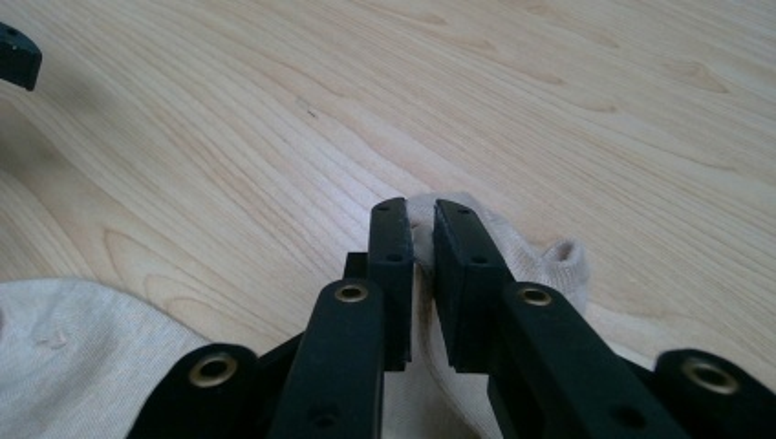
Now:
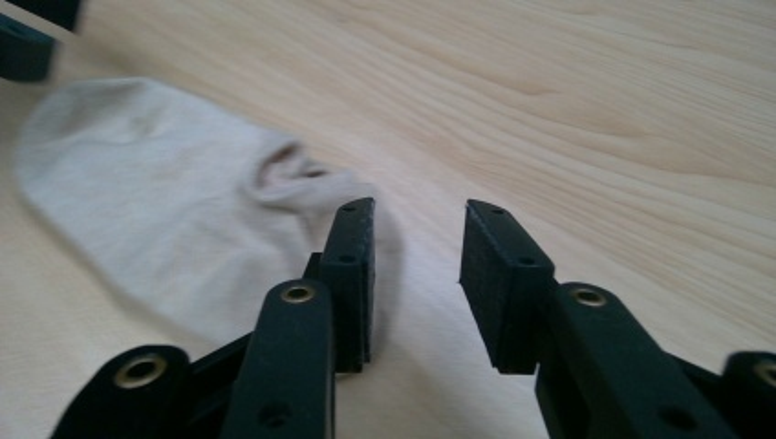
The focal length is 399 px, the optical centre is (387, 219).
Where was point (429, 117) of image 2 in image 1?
hidden
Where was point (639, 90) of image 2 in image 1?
[669, 239]
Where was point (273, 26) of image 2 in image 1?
[228, 122]
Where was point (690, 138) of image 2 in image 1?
[731, 322]
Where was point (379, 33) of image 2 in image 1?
[357, 138]
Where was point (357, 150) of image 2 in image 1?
hidden
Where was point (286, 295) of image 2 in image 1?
on the gripper
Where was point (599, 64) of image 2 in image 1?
[622, 196]
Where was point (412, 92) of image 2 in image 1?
hidden
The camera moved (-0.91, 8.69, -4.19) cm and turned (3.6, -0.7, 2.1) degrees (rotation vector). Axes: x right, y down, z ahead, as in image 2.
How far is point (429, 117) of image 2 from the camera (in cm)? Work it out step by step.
Same point in image 1: hidden, so can't triangulate
Depth by eye ≈ 20.1 cm
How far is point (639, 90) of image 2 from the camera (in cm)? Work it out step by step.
Same point in image 1: (669, 239)
Lens distortion: small
Without the rotation = (669, 239) rotated by (-3.6, 0.7, -2.1) degrees = (679, 254)
Shift in y = 254 - 90 = 164 px
Pixels from centre = 254 - 219 = 35 px
Depth = (focal length × move down - pixels from centre × move ahead) / shift = (399 × 8.69 - 35 × (-4.19)) / 164 = (3467.31 - (-146.65)) / 164 = 3613.96 / 164 = 22.0 cm
